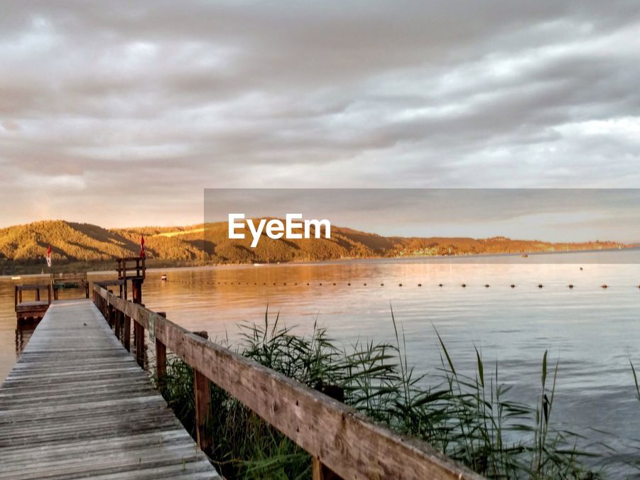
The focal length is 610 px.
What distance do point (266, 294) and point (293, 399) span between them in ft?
153

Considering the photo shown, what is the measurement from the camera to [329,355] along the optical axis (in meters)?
7.53

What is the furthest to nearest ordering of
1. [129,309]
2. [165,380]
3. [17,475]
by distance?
[129,309] → [165,380] → [17,475]

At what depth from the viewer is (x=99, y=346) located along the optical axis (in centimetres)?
1196

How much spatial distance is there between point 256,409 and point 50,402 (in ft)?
15.0

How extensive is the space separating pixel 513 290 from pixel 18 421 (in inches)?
1628

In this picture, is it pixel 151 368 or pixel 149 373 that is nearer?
pixel 149 373

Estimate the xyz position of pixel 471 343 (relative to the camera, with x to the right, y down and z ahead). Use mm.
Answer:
(4974, 3405, 20005)

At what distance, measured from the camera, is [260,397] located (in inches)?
138

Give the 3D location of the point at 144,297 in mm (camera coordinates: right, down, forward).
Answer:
(-14974, 4916, 53001)

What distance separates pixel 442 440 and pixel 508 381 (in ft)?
31.0

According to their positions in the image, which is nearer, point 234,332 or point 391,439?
point 391,439

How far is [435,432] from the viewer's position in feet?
18.2

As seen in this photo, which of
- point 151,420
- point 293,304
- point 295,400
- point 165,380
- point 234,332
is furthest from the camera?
point 293,304

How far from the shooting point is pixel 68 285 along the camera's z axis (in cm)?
4316

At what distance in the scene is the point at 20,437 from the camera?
5.73 metres

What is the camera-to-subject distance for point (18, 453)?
5214mm

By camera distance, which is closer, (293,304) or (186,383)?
(186,383)

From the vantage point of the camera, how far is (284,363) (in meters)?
8.22

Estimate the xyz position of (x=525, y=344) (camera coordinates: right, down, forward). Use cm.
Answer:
(665, 340, 1967)

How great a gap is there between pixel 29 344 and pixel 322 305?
24770 mm

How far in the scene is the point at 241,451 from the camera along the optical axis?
19.7 feet

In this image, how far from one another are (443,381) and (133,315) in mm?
7152
